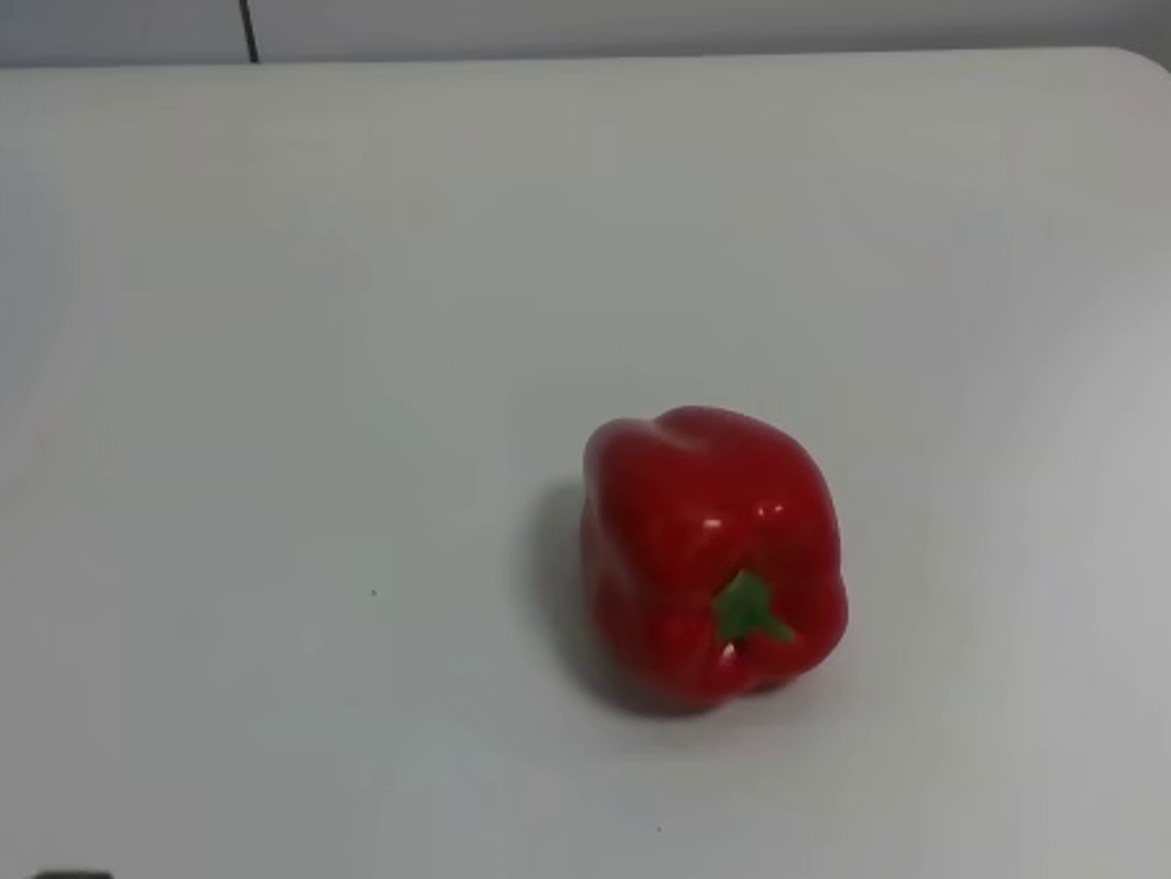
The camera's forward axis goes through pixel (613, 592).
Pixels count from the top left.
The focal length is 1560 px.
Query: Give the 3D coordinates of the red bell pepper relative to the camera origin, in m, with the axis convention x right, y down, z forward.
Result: (0.028, -0.001, 0.436)
